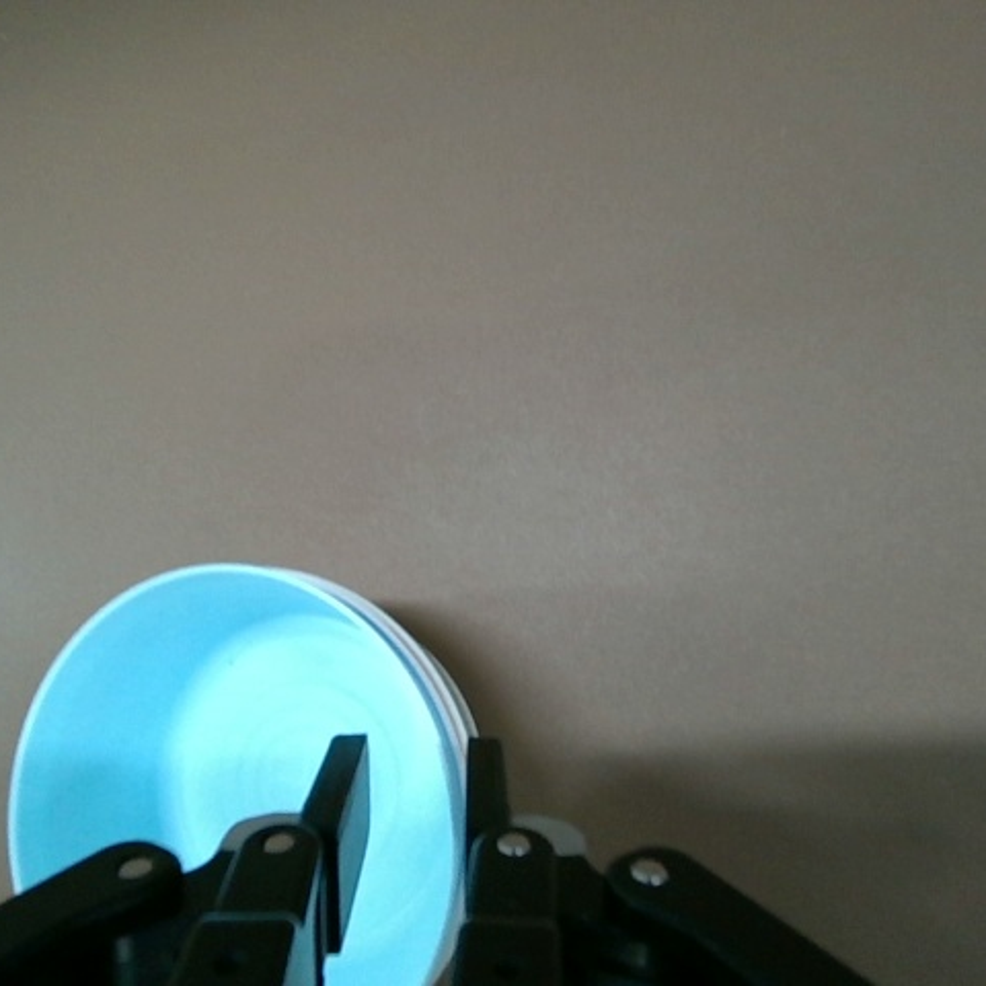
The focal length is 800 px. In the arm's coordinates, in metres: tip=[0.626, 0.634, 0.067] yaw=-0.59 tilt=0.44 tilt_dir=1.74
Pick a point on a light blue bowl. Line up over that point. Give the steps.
Light blue bowl: at (185, 717)
Going straight down, the gripper lands at: (433, 779)
Offset right in the picture ≈ -0.087 m
Offset up in the picture ≈ 0.009 m
Picture right, in the arm's axes = (cos(yaw), sin(yaw)) = (cos(-0.59), sin(-0.59)) = (0.831, -0.556)
Picture up, in the arm's axes = (-sin(yaw), cos(yaw)) = (0.556, 0.831)
Move = offset right × picture right + offset up × picture up = -0.087 × (0.831, -0.556) + 0.009 × (0.556, 0.831) = (-0.067, 0.056) m
Goal = tip + move = (0.626, 0.634) + (-0.067, 0.056) = (0.559, 0.690) m
Length of the move = √((-0.067)² + 0.056²) = 0.087 m
Lined up before moving (within 0.02 m)? 0.087 ≥ 0.02, so no
